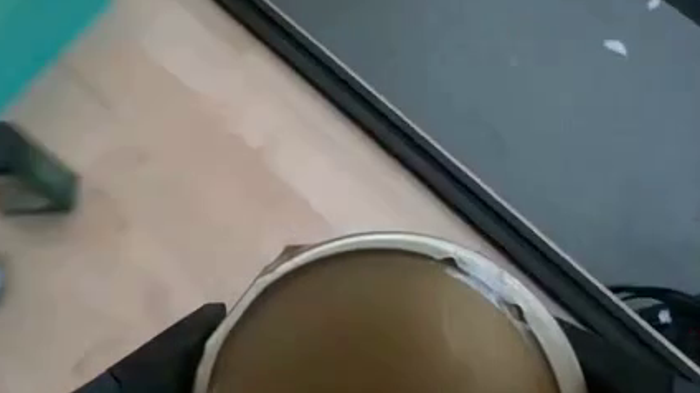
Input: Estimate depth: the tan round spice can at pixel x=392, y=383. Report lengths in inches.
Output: 2.8 in.
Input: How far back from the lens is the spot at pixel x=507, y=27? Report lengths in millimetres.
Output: 1370 mm.
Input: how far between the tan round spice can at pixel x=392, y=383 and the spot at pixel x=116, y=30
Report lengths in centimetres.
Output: 41.7 cm.
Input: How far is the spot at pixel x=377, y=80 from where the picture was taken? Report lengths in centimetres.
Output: 131.4 cm.
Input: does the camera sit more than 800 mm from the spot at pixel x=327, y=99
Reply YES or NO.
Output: NO.
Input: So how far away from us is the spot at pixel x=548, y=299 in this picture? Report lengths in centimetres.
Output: 34.4 cm.
